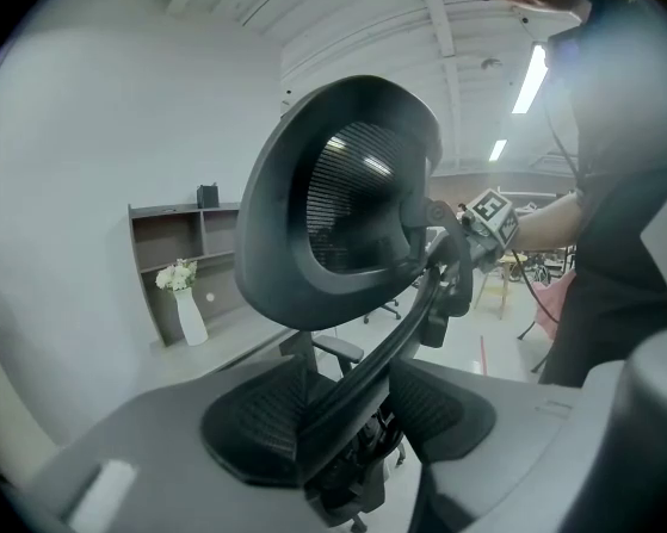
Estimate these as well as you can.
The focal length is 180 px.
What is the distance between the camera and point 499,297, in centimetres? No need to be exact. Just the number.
214
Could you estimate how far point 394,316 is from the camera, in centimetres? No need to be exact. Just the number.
215
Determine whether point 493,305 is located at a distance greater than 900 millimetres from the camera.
Yes
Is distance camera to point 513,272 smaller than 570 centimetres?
Yes
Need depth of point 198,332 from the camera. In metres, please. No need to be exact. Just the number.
0.66
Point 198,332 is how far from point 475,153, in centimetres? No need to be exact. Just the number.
576
